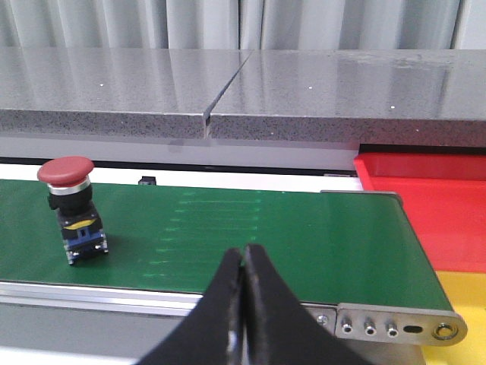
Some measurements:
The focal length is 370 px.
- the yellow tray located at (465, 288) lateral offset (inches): right 7.5
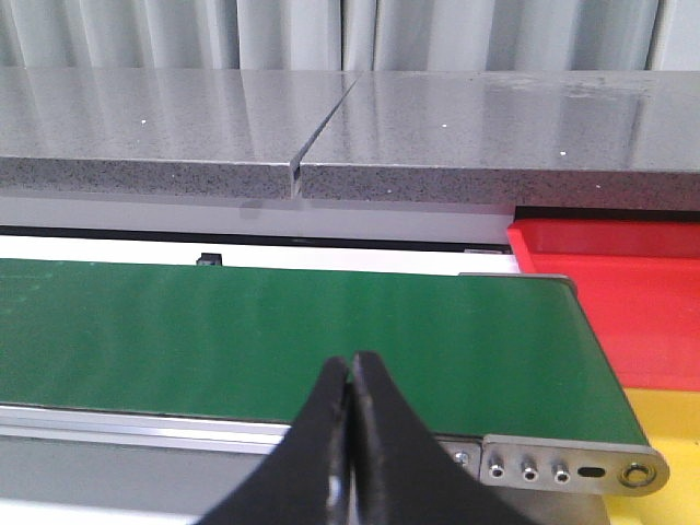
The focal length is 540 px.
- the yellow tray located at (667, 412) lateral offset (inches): right 7.5
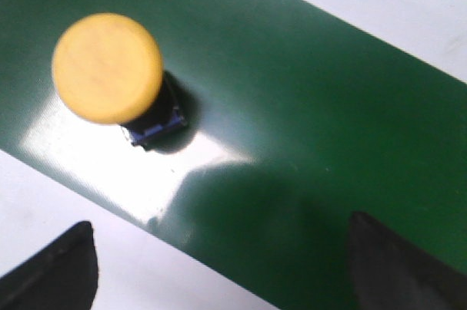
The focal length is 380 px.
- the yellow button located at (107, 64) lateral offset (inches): left 1.5
